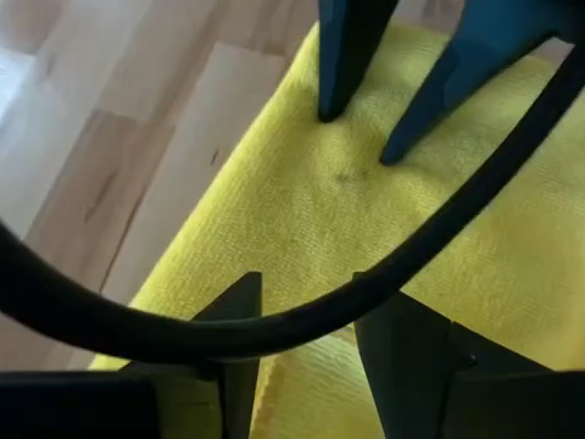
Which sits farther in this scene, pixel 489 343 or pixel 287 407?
pixel 287 407

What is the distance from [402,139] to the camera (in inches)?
5.94

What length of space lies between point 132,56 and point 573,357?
220 mm

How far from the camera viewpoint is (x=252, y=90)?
17.8cm

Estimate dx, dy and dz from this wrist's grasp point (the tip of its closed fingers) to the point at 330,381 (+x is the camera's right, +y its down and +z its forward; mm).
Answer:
(7, 36, 26)

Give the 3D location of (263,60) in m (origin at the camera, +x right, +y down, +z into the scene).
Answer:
(-0.013, -0.074, 0.183)

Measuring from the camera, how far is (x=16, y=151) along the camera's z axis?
0.176 metres

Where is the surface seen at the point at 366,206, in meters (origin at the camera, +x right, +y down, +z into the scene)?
(0.028, -0.005, 0.154)

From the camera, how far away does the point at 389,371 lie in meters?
0.081

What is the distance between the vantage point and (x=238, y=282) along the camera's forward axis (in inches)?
3.76

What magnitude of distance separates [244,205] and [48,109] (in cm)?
11.3

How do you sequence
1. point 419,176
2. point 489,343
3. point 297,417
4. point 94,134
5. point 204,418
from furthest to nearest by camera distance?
1. point 94,134
2. point 419,176
3. point 297,417
4. point 489,343
5. point 204,418

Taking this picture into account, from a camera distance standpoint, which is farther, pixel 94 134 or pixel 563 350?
pixel 94 134

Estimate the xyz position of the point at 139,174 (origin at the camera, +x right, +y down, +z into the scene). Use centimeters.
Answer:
(-6.7, -1.9, 16.9)

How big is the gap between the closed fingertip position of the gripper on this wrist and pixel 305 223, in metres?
0.045

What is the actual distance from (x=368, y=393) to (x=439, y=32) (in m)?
0.157

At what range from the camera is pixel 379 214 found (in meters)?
0.152

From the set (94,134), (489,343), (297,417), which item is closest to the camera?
(489,343)

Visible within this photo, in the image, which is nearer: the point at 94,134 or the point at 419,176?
the point at 419,176

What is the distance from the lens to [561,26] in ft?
0.390

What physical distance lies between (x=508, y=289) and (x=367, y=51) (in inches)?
4.07

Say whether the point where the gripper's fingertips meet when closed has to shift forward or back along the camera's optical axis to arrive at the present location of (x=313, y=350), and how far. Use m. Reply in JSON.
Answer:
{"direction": "forward", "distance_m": 0.029}

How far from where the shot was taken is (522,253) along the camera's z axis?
14.5 centimetres

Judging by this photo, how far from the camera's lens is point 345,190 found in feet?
0.512

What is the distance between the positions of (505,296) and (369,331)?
0.249ft

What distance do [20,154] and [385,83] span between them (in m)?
0.167

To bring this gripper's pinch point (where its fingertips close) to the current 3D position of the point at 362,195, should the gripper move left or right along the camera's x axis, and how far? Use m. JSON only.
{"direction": "right", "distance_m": 0.021}
